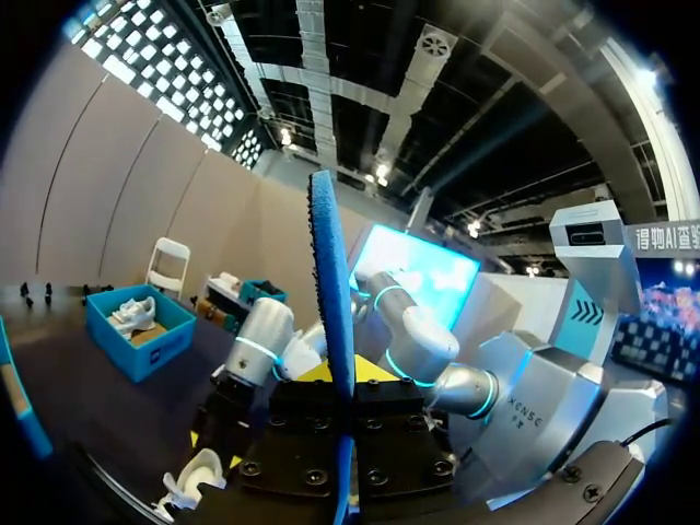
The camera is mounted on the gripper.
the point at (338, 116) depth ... 519 centimeters
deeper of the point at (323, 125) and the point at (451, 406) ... the point at (323, 125)
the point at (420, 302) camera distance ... 184 centimeters
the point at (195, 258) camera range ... 231 centimeters
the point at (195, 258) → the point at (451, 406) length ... 282 centimeters
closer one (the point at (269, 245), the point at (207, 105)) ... the point at (269, 245)
